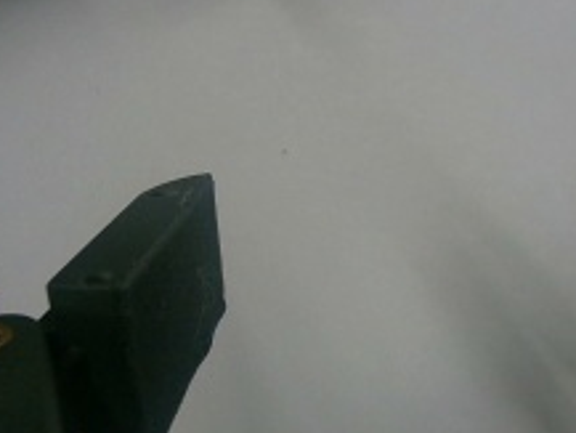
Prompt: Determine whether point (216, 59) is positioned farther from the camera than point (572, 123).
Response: yes

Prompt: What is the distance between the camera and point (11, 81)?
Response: 278 mm

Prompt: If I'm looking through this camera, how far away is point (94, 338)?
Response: 74 mm

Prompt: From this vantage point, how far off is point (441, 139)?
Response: 180 mm

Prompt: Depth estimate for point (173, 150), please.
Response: 220 mm

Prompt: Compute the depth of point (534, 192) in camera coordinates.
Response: 159 mm

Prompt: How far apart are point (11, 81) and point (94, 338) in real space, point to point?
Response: 238 mm

